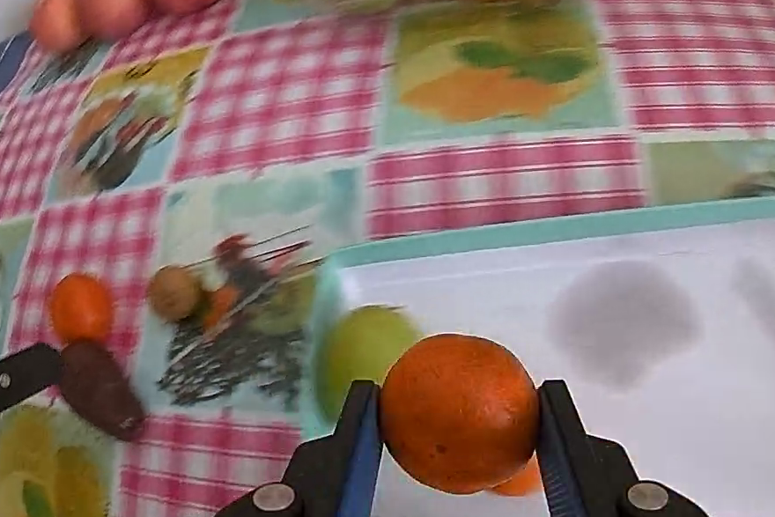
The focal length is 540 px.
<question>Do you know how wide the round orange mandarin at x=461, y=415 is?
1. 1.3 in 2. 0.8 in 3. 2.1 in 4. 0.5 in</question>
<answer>1</answer>
